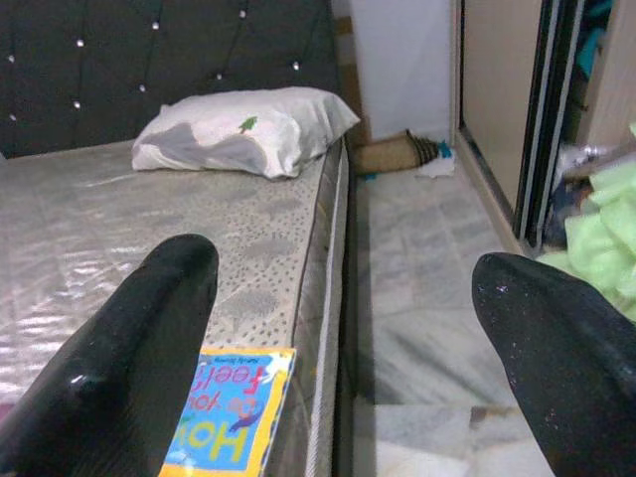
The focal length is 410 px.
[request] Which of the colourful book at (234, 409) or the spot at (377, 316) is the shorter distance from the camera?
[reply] The colourful book at (234, 409).
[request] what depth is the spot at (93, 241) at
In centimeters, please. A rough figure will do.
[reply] Approximately 96 centimeters.
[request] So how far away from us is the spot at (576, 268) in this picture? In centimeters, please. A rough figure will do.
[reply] Approximately 75 centimeters.
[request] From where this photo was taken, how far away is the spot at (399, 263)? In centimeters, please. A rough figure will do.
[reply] Approximately 131 centimeters.
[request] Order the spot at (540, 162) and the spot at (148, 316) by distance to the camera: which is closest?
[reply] The spot at (148, 316).
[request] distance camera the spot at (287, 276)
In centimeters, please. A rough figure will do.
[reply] Approximately 71 centimeters.
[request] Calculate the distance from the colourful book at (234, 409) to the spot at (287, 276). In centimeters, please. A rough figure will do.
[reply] Approximately 28 centimeters.
